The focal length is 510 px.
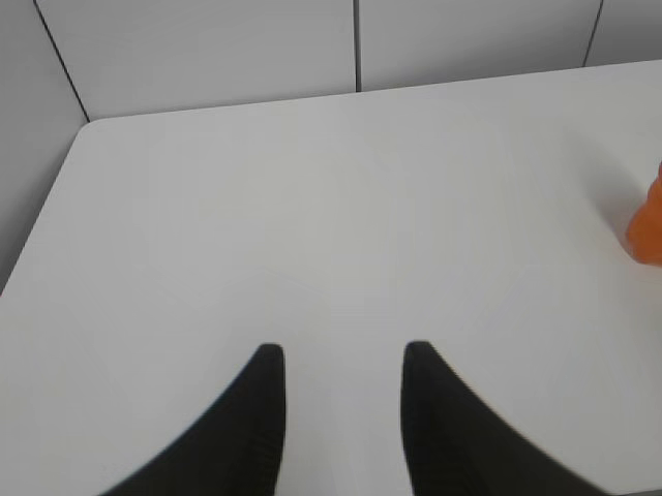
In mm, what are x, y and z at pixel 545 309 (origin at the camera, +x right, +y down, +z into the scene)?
(183, 67, 436)

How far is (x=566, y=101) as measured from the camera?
0.661 meters

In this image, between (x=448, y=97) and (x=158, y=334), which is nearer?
(x=158, y=334)

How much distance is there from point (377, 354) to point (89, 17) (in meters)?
0.541

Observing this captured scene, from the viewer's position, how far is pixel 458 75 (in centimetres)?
73.5

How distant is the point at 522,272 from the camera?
466 mm

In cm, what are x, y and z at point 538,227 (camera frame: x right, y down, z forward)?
(20.5, -0.3, 50.5)

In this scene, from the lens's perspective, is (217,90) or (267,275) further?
(217,90)

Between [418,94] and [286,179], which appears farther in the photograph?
[418,94]

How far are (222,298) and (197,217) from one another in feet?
0.395

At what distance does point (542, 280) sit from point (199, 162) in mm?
406

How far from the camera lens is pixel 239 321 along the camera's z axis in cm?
44.7

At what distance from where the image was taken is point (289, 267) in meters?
0.489

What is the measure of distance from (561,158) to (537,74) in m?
0.192

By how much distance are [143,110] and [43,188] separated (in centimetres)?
17.5

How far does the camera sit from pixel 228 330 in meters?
0.441

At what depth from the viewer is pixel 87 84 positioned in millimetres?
687

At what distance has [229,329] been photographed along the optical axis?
442mm

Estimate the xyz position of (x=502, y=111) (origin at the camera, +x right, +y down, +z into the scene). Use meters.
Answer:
(0.220, -0.154, 0.657)

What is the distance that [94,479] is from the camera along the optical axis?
0.358 meters

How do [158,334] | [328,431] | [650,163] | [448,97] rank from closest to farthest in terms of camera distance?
[328,431]
[158,334]
[650,163]
[448,97]

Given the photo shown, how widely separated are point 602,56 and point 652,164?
25.8 centimetres

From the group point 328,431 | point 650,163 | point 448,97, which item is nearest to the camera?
point 328,431
